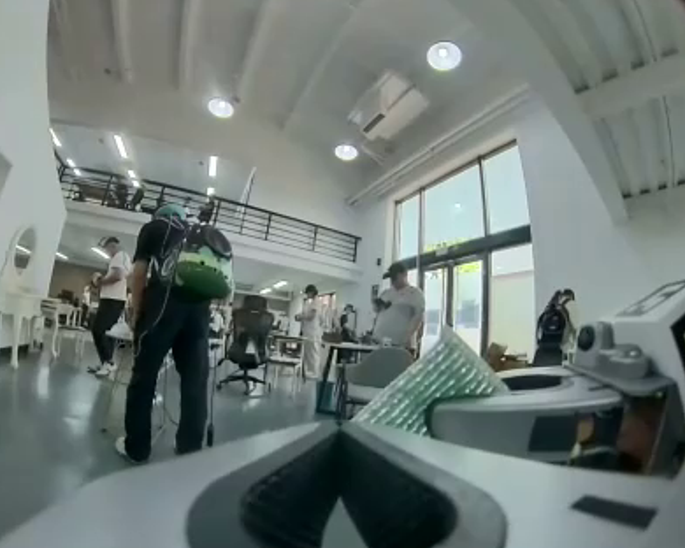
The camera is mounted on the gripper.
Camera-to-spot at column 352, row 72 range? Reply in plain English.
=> 4.66 meters or so.
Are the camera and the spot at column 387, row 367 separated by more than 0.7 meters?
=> yes
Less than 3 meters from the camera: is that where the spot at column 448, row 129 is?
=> no
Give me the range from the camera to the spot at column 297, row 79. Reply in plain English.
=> It's 5.09 meters away.
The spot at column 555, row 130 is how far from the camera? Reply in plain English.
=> Its depth is about 3.27 meters.
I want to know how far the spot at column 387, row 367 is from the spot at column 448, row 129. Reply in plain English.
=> Approximately 5.17 meters.
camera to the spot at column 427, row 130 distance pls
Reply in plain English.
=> 5.43 meters from the camera.
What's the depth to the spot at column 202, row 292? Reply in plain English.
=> That's 1.14 meters.
